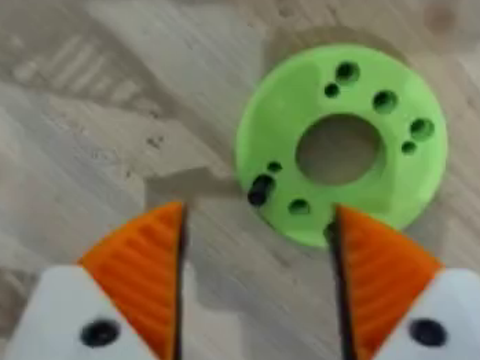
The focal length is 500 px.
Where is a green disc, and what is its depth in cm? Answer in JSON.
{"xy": [340, 79], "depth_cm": 20.4}
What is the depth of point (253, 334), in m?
0.271
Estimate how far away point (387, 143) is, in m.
0.209
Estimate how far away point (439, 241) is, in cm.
24.4
